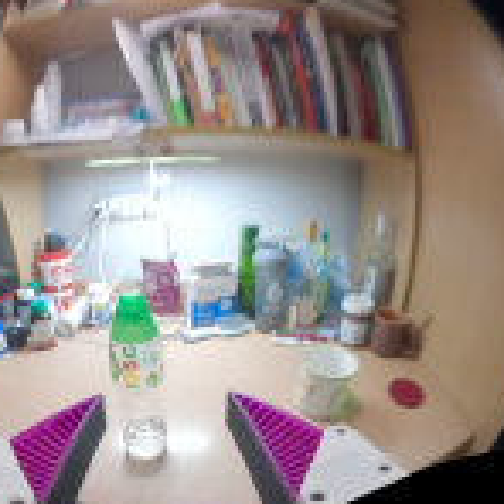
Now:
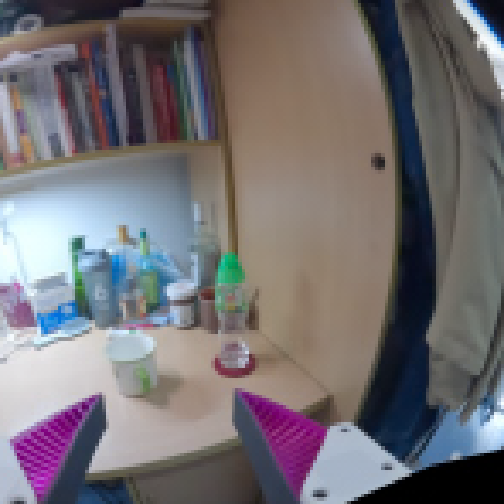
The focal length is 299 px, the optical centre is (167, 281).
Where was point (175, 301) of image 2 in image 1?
[351, 315]
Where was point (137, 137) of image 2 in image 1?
[343, 129]
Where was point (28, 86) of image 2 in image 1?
[224, 45]
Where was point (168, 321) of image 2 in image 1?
[335, 337]
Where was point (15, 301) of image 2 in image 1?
[166, 283]
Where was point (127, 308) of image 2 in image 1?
[297, 314]
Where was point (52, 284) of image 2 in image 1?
[216, 272]
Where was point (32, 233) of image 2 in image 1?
[187, 212]
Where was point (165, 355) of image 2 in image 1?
[339, 375]
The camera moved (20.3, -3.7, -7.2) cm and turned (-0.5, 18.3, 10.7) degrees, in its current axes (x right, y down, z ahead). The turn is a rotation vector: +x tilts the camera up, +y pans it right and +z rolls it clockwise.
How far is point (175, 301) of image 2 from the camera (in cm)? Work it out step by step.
Match in image 1: (351, 315)
Lens distortion: too large to triangulate
Depth ≈ 75.3 cm
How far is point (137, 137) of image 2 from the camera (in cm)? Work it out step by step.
Match in image 1: (343, 129)
Lens distortion: too large to triangulate
Depth ≈ 62.8 cm
